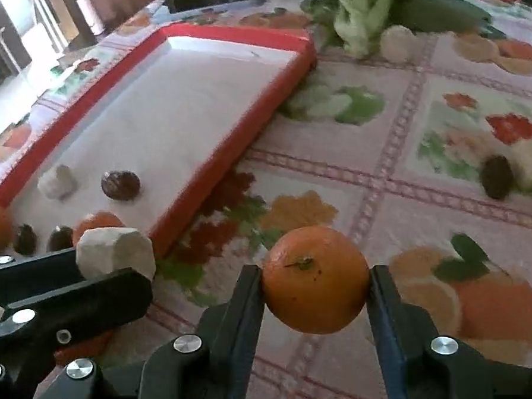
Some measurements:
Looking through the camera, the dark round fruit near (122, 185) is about 23.1 centimetres away.
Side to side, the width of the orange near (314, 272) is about 3.4 centimetres.
